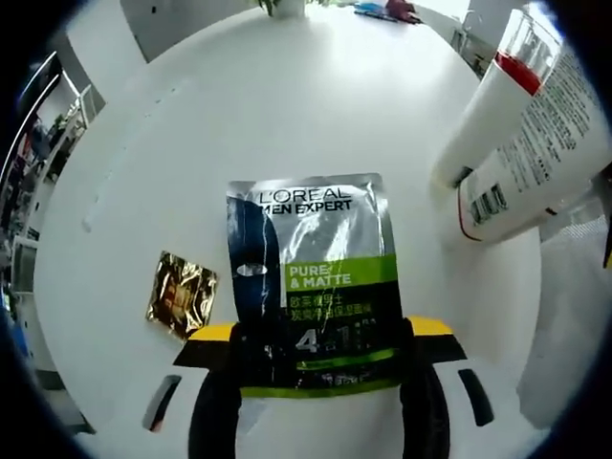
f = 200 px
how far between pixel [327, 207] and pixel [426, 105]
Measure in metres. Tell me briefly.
0.201 meters or so.

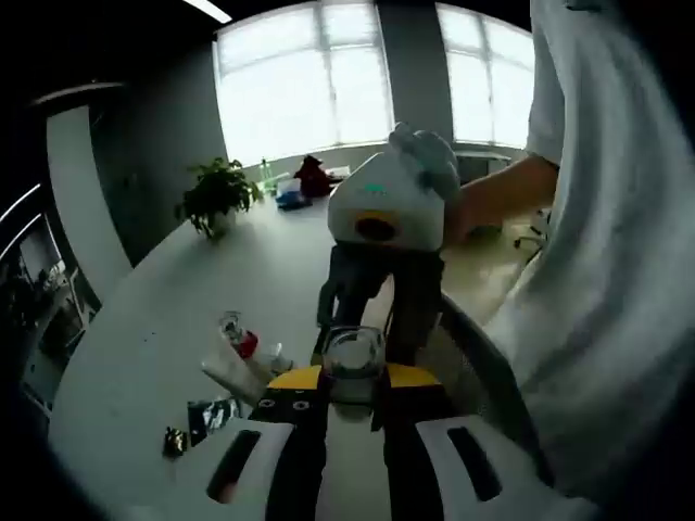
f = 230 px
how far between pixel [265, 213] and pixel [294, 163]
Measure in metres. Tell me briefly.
1.382 meters or so.

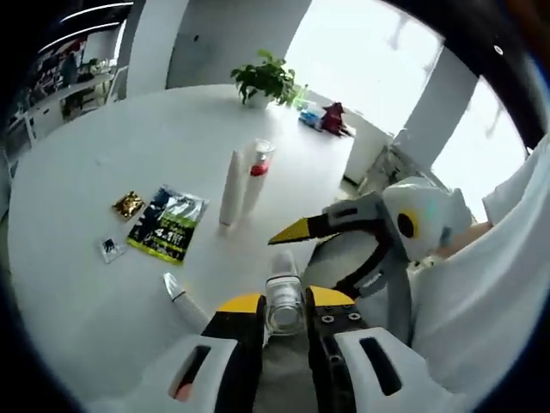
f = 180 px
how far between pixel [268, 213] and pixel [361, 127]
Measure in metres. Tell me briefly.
2.209 meters or so.

